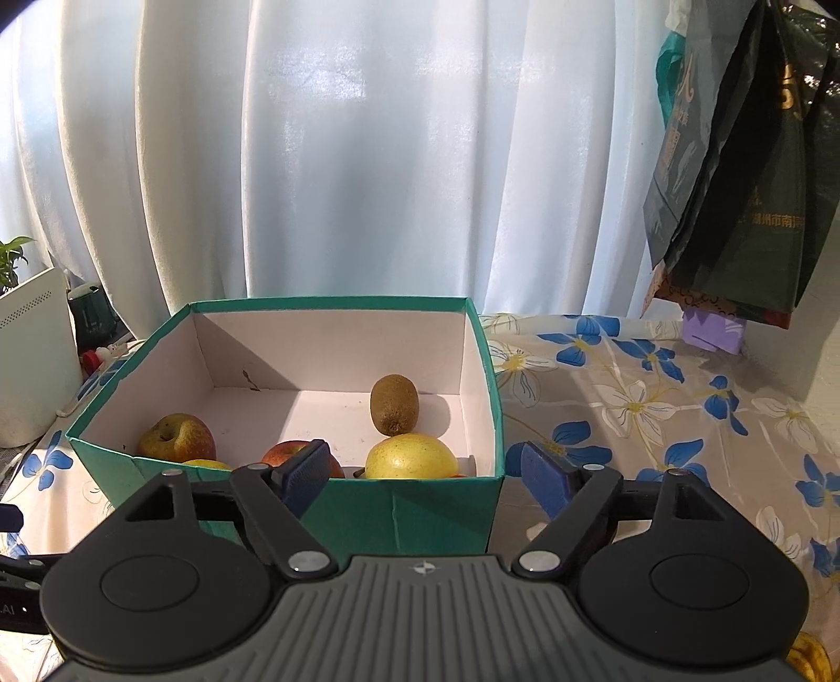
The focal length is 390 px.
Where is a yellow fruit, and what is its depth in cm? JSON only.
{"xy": [407, 455], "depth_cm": 25.8}
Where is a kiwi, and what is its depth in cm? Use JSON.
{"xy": [395, 403], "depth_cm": 33.4}
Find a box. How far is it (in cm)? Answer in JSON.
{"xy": [266, 370], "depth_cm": 38.7}
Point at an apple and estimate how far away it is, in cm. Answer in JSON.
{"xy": [179, 439], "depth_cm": 25.3}
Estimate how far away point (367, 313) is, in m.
0.350
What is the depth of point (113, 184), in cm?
38.3
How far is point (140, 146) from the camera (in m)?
0.337
